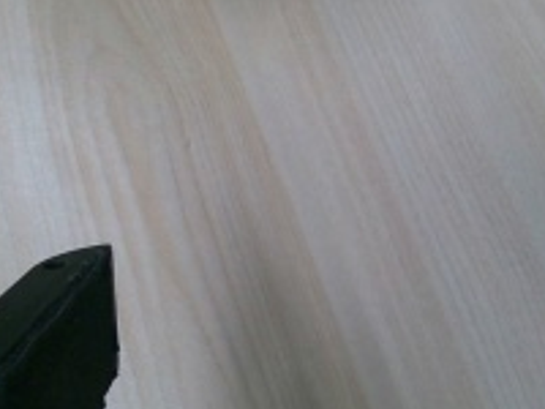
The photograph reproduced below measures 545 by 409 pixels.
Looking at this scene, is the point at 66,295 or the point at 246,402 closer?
the point at 66,295

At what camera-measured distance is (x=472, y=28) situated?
0.589 feet

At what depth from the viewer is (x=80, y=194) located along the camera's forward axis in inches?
6.66

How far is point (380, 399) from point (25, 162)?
119 millimetres

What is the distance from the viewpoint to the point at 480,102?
17.3 centimetres

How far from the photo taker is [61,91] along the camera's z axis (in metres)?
0.178

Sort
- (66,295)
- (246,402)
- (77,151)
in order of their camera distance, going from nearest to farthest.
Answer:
(66,295)
(246,402)
(77,151)

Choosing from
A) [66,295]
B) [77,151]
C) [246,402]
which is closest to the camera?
[66,295]

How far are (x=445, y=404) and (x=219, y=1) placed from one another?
0.134 metres

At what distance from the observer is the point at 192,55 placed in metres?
0.180

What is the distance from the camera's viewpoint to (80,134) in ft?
0.571

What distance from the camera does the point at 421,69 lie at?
17.6 cm

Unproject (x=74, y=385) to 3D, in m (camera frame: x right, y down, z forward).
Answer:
(-0.027, 0.025, 0.081)

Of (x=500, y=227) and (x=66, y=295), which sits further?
(x=500, y=227)

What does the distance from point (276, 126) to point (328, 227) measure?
0.033 m

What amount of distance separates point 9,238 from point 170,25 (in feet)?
0.257

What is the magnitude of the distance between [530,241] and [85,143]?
0.422 feet

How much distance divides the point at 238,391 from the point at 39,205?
0.076 metres

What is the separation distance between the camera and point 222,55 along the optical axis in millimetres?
180

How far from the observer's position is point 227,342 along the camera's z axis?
0.157m

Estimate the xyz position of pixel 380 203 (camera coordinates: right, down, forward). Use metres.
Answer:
(0.030, 0.000, 0.166)

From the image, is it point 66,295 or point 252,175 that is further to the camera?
point 252,175

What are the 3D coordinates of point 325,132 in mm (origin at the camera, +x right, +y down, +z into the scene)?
(15, -21, 172)
